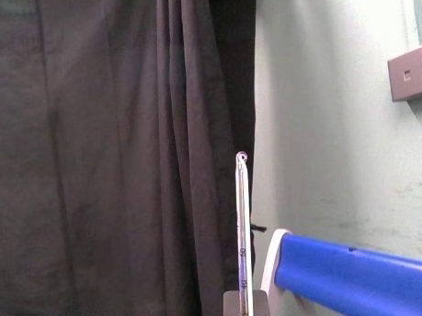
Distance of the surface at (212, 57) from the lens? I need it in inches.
Approximately 36.6 inches
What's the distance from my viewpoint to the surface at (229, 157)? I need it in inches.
Approximately 35.8 inches
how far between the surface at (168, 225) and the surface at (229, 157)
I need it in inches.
Approximately 9.9 inches
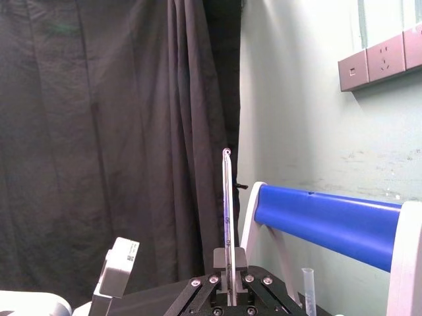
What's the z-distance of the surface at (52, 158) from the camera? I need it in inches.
Approximately 41.2 inches
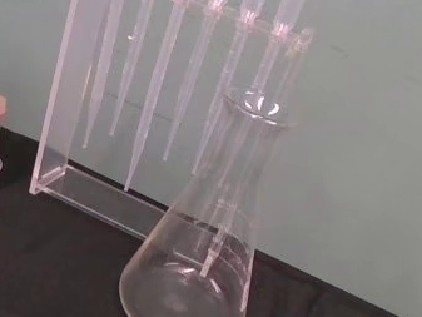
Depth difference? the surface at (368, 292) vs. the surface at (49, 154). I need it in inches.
Approximately 11.8 inches
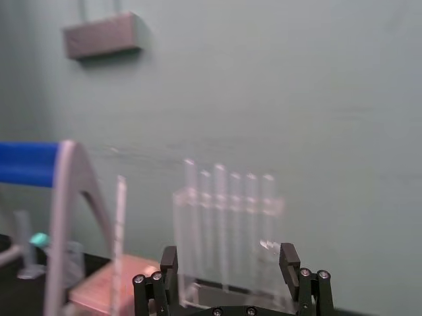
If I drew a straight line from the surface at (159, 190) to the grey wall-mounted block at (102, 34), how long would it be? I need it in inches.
Approximately 18.8 inches
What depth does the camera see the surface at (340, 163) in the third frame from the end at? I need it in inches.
Approximately 31.0 inches
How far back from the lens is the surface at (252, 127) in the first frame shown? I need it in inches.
Approximately 46.7 inches
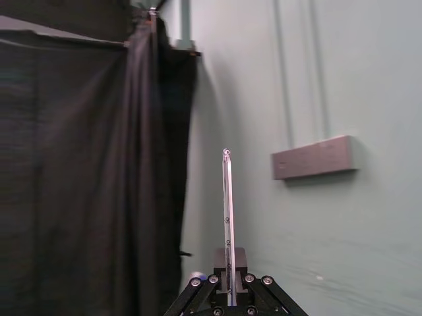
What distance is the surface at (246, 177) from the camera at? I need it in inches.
Approximately 39.7 inches
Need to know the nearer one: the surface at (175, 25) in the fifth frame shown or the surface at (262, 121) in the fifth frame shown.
The surface at (262, 121) in the fifth frame shown
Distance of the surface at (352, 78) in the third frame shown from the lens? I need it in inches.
Approximately 24.0 inches
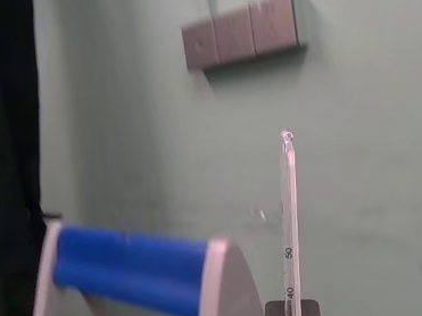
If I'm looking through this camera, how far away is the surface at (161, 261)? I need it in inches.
Approximately 17.5 inches
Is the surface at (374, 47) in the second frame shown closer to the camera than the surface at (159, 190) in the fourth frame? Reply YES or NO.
YES
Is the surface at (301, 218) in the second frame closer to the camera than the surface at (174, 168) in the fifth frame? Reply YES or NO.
YES
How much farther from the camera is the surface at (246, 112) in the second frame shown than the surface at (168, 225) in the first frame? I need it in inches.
11.8 inches
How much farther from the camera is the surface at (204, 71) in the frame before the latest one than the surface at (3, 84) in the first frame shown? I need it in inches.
9.0 inches
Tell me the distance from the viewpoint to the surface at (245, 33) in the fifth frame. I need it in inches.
Approximately 41.3 inches
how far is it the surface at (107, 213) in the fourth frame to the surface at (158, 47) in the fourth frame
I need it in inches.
Approximately 19.0 inches
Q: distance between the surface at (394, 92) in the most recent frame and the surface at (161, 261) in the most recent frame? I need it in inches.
Approximately 16.6 inches
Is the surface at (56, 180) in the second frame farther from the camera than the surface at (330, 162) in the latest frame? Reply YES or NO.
YES
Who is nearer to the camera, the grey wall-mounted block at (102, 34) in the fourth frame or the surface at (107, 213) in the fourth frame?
The surface at (107, 213) in the fourth frame
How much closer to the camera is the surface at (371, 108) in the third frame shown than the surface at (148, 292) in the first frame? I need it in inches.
16.6 inches
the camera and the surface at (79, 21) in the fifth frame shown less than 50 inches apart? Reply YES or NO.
NO
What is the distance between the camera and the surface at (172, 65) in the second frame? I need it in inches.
Approximately 40.0 inches
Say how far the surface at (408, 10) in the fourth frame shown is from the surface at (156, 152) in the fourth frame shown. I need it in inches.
Approximately 26.6 inches
